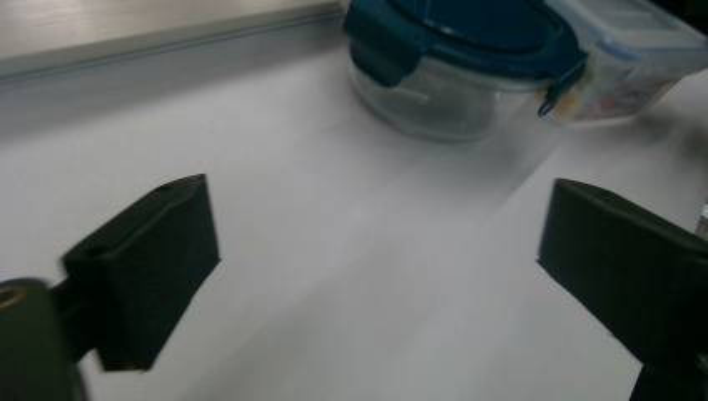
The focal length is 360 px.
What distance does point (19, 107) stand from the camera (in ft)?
0.58

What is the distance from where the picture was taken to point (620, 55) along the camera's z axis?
227 mm

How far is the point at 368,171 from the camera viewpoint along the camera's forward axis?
204mm

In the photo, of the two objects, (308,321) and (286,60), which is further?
(286,60)

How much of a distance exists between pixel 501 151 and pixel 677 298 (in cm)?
19.4

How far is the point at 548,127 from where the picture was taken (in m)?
0.28

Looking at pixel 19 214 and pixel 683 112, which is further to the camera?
pixel 683 112

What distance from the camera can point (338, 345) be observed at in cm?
13.9

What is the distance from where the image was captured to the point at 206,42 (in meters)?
0.24

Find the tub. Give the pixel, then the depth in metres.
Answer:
[455, 67], 0.175 metres

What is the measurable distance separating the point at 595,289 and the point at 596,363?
0.11 m

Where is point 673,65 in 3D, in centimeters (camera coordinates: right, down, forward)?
(22.7, -9.5, 25.4)

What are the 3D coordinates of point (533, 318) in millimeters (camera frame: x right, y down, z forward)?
(84, 55, 167)

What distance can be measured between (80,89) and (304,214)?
0.14 metres

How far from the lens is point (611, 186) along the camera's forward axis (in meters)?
0.25

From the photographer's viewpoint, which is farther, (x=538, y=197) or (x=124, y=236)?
(x=538, y=197)

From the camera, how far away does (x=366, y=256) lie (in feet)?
0.55

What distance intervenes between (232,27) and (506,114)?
0.688ft
